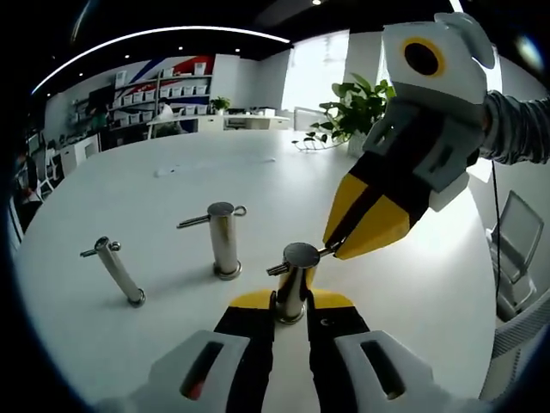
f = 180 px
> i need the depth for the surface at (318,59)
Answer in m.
roughly 2.638 metres
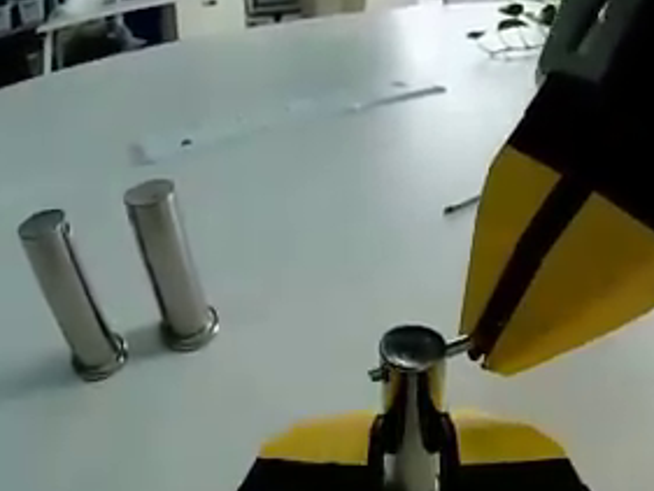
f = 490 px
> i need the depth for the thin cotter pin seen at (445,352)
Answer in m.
roughly 0.098 metres
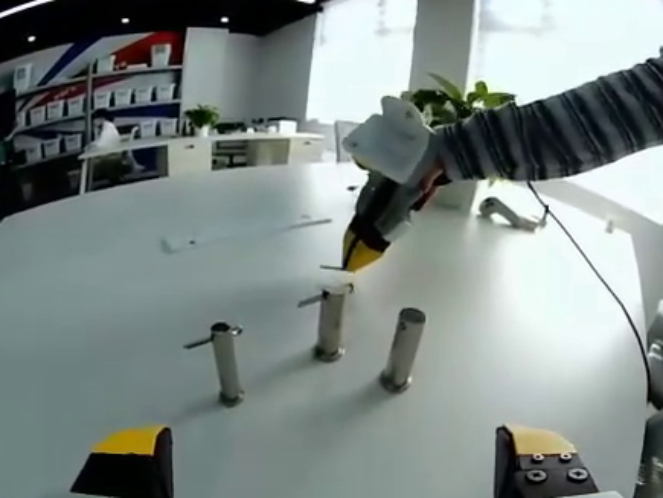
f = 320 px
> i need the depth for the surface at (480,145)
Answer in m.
roughly 0.280 metres
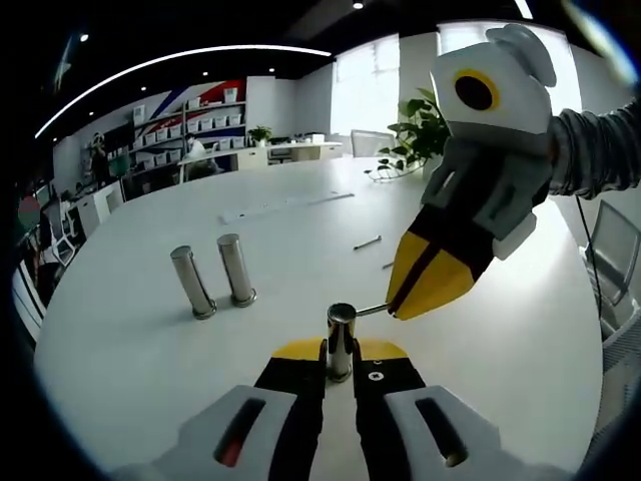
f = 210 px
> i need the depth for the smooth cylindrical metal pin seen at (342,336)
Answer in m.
roughly 0.100 metres
